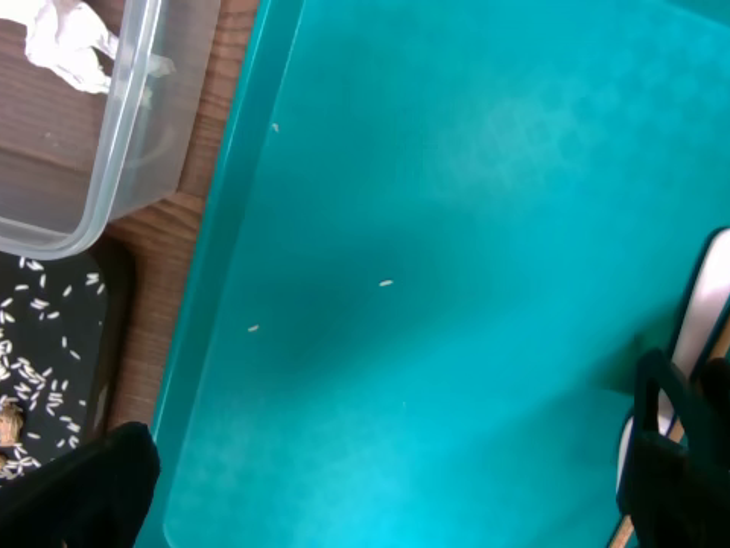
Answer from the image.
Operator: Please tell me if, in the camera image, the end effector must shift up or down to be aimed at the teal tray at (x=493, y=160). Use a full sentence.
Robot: To point right at the teal tray, the image-frame shift for the gripper is up.
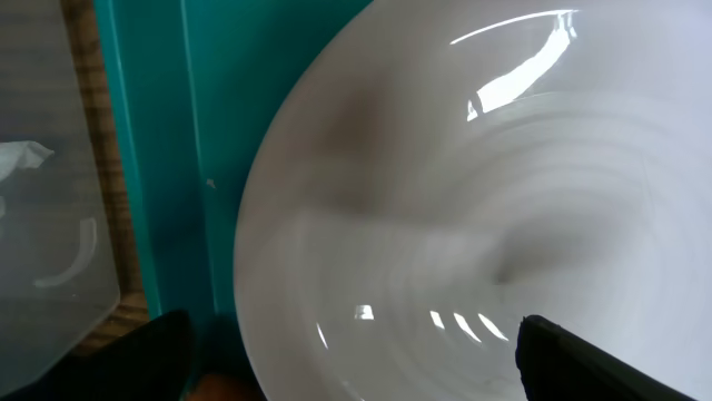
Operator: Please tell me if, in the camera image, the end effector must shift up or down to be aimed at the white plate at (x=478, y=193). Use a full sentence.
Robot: To point right at the white plate, the image-frame shift for the gripper is up.
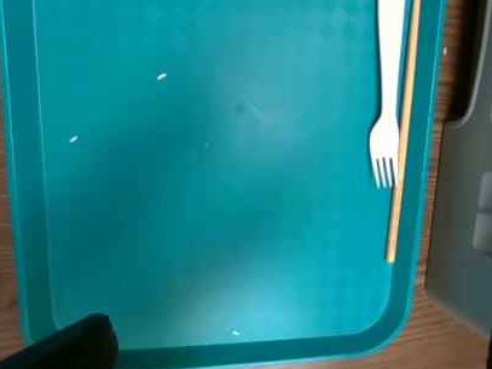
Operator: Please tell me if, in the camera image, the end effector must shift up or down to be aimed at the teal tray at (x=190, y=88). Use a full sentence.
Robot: To point right at the teal tray, the image-frame shift for the gripper is up.
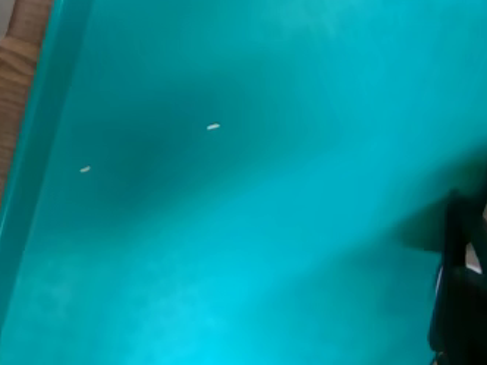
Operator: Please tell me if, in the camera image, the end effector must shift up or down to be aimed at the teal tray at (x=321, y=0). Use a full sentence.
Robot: To point right at the teal tray, the image-frame shift for the gripper is up.
